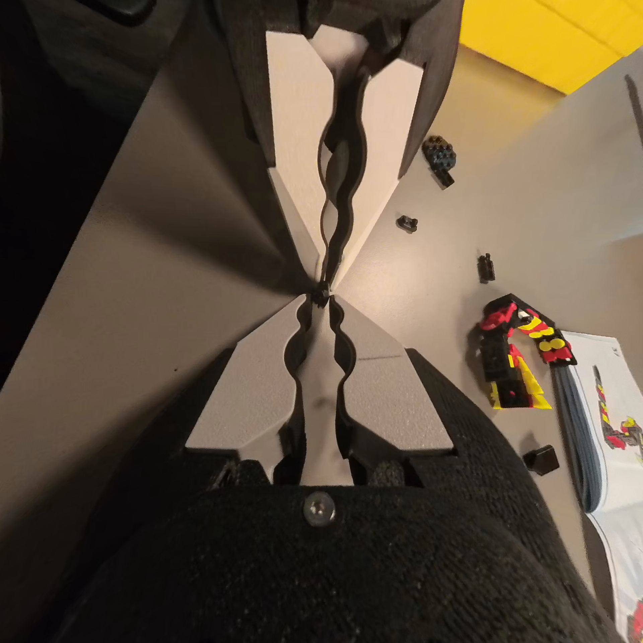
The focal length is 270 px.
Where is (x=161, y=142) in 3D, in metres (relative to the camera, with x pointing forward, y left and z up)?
(0.146, 0.086, 0.097)

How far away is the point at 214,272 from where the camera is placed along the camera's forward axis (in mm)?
140

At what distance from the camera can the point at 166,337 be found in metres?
0.13

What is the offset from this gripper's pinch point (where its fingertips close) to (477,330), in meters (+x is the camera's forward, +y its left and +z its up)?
(0.046, -0.116, -0.020)

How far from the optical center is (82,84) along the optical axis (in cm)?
77.4

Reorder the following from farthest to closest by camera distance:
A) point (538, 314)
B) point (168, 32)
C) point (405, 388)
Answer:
point (168, 32), point (538, 314), point (405, 388)

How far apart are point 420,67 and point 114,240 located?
15.4 centimetres

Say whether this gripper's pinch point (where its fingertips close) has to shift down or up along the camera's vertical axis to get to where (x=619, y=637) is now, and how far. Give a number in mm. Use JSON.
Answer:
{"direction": "down", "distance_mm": 60}

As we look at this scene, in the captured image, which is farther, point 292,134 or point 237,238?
point 237,238

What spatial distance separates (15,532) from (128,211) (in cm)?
13.4

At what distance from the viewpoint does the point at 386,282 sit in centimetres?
17.9

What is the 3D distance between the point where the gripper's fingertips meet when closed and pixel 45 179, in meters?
0.19

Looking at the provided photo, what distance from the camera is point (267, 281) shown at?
15.0 centimetres

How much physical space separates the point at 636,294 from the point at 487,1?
33.1 centimetres

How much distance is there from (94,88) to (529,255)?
1.19 meters

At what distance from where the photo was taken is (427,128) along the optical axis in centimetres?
12.2

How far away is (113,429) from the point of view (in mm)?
111

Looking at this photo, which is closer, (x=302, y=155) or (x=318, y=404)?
(x=302, y=155)

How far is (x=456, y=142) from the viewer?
24.2 cm

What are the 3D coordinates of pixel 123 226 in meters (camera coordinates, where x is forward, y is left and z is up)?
(0.130, 0.095, 0.046)

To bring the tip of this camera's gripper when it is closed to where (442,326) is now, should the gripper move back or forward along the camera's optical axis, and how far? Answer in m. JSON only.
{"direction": "forward", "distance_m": 0.035}

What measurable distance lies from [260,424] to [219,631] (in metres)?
0.04

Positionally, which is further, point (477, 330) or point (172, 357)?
point (477, 330)

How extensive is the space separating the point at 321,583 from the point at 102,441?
0.11 metres

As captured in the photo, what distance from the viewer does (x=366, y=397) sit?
0.08 meters

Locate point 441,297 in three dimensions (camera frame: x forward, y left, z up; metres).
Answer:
(0.194, -0.086, 0.017)

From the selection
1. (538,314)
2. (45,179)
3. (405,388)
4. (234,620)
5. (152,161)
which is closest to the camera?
(234,620)
